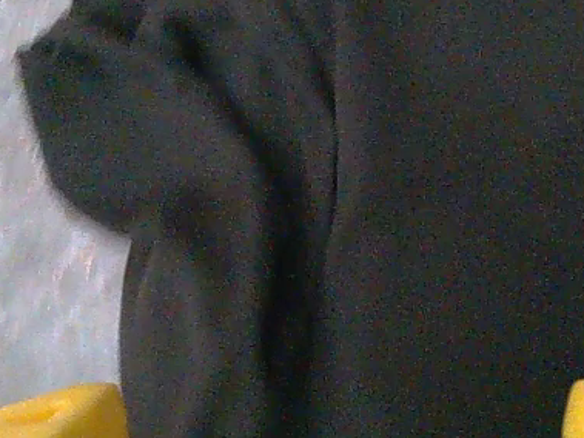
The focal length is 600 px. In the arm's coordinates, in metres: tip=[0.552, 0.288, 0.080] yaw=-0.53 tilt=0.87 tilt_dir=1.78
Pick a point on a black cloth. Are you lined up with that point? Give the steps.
Black cloth: at (444, 127)
Spot straight below the gripper: (462, 376)
Gap right in the image ≈ -0.004 m
Gap up in the image ≈ 0.054 m
Image right, in the arm's axes = (cos(yaw), sin(yaw)) = (cos(-0.53), sin(-0.53)) = (0.863, -0.506)
Image up, in the arm's axes = (-sin(yaw), cos(yaw)) = (0.506, 0.863)
Move = gap right × image right + gap up × image up = -0.004 × (0.863, -0.506) + 0.054 × (0.506, 0.863) = (0.024, 0.049) m
Target = tip + move = (0.552, 0.288) + (0.024, 0.049) = (0.576, 0.337) m
Length of the move = √(0.024² + 0.049²) = 0.055 m
Lined up (within 0.02 m)? 0.055 ≥ 0.02, so no
